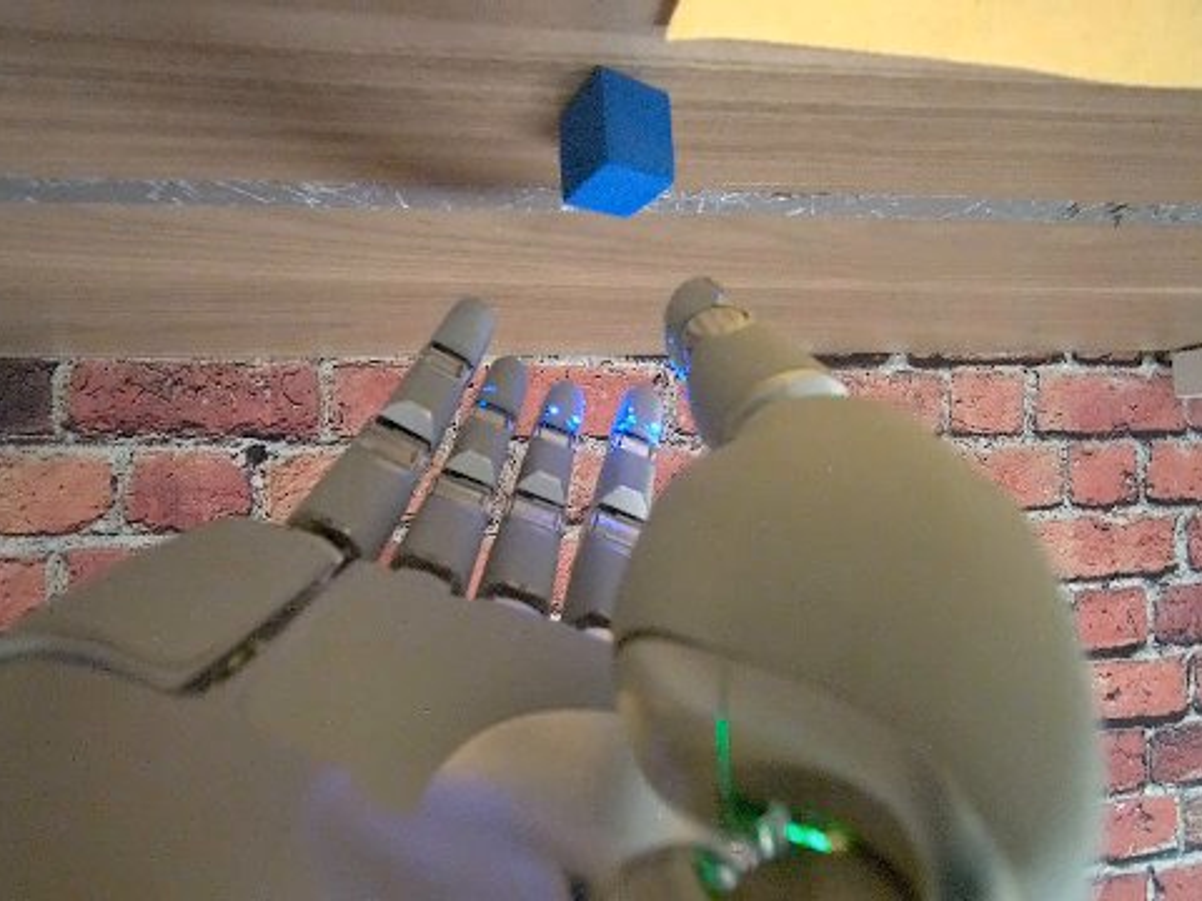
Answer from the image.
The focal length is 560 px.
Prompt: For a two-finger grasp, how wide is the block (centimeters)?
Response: 3.5

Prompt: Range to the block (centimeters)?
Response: 15.9

